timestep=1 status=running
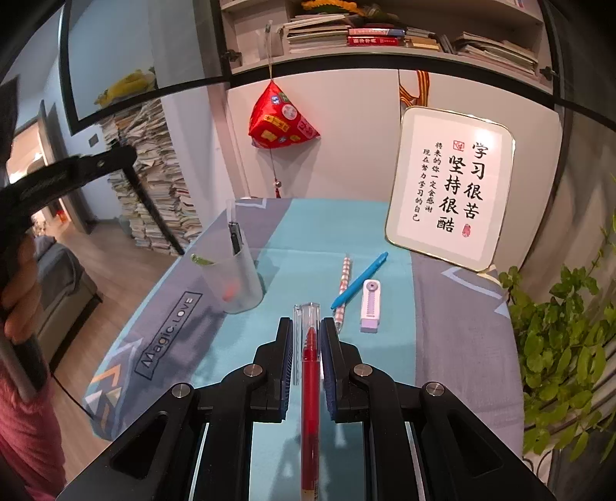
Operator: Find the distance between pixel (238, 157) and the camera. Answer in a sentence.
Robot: The estimated depth of pixel (238, 157) from the camera is 0.736 m.
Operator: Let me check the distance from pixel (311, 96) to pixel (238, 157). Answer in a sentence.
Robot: From pixel (311, 96) to pixel (238, 157) it is 0.333 m.
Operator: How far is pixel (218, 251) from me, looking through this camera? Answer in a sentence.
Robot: Relative to the camera, pixel (218, 251) sits at a depth of 0.299 m.
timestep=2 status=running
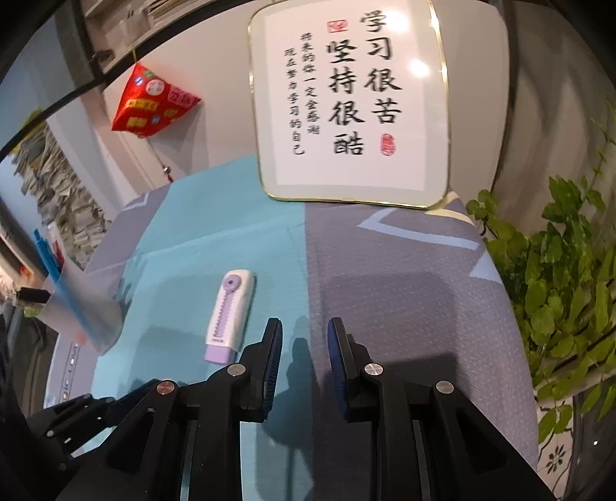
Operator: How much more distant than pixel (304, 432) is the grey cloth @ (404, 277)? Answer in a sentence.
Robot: In this image, the grey cloth @ (404, 277) is behind pixel (304, 432) by roughly 0.048 m.
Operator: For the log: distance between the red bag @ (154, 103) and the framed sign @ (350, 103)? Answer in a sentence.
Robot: The segment joining the red bag @ (154, 103) and the framed sign @ (350, 103) has a length of 0.432 m.
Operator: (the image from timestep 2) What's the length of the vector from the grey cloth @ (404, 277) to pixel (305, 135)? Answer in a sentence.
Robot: The straight-line distance between the grey cloth @ (404, 277) and pixel (305, 135) is 0.157 m.
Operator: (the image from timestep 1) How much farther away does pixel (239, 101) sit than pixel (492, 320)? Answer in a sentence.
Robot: Pixel (239, 101) sits deeper in the scene than pixel (492, 320), by 0.350 m.
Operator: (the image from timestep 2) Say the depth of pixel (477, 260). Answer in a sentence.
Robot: Pixel (477, 260) sits 0.153 m from the camera.
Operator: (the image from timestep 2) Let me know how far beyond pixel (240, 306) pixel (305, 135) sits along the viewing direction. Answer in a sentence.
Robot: Seen from the camera, pixel (305, 135) lies further off than pixel (240, 306) by about 0.037 m.
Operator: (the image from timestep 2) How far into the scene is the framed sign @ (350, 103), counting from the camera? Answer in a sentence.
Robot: The scene depth at the framed sign @ (350, 103) is 0.175 m.
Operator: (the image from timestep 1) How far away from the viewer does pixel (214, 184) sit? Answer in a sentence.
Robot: The photo places pixel (214, 184) at a depth of 0.775 m.
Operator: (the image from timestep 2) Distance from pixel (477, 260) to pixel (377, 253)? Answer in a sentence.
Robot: Pixel (377, 253) and pixel (477, 260) sit about 0.084 m from each other.
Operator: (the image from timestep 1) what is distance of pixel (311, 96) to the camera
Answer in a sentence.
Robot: The z-distance from the camera to pixel (311, 96) is 0.533 m.
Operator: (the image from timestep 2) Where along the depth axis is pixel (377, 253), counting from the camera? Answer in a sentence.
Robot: In camera coordinates, pixel (377, 253) has a depth of 0.182 m.
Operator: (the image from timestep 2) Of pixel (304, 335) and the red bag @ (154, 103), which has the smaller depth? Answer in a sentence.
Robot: Of pixel (304, 335) and the red bag @ (154, 103), the lower depth value goes to pixel (304, 335).
